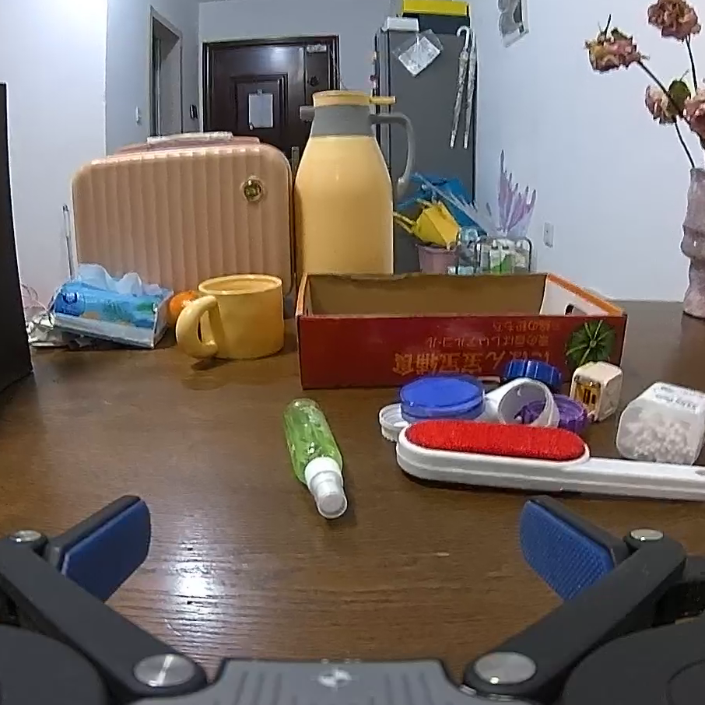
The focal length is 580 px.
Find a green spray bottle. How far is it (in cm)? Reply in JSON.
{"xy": [313, 447], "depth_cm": 37.6}
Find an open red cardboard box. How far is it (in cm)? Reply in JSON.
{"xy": [460, 337], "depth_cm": 53.0}
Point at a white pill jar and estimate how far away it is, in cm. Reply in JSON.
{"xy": [661, 422], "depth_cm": 37.5}
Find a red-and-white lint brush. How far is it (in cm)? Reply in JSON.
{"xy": [534, 457], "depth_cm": 35.5}
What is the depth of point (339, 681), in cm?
5.8
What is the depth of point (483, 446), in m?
0.365
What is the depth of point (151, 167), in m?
0.714
